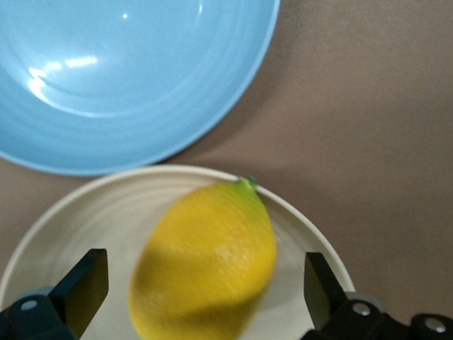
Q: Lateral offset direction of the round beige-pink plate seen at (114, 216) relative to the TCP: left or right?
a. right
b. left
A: b
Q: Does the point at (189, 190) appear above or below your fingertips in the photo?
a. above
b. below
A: a
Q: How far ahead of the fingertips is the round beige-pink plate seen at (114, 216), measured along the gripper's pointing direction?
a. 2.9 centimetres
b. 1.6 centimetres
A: b
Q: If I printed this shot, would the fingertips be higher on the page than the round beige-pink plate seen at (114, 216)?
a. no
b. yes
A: a
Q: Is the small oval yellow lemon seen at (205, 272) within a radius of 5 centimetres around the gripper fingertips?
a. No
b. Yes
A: b
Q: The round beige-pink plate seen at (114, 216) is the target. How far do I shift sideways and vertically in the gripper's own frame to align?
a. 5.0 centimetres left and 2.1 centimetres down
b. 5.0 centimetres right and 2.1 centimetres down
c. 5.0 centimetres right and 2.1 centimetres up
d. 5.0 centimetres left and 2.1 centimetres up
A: d
